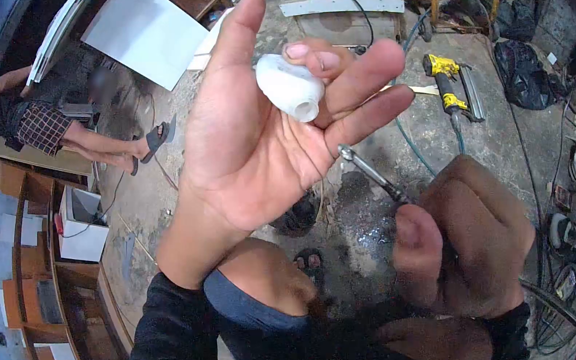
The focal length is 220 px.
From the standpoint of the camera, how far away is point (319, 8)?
527 millimetres

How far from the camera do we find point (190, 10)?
38.78 inches

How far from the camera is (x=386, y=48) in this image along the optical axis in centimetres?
62.6

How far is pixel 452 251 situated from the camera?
0.347 ft

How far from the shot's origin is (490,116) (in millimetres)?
446

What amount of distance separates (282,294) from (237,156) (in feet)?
0.677

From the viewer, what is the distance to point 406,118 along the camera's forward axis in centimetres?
57.8

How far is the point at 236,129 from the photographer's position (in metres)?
0.102

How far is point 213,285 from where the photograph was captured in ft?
0.761

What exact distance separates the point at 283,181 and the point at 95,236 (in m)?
1.733

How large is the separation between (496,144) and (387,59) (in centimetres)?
45.8

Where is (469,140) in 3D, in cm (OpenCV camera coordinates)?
(51.6, -11.2, 47.4)

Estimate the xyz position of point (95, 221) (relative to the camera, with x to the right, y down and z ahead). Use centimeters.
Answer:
(-163.7, 34.7, 134.2)

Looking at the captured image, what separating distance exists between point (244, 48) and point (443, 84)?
2.258ft

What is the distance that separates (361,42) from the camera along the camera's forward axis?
625mm

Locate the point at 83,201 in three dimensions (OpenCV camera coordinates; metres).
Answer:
(-1.905, 0.200, 1.422)
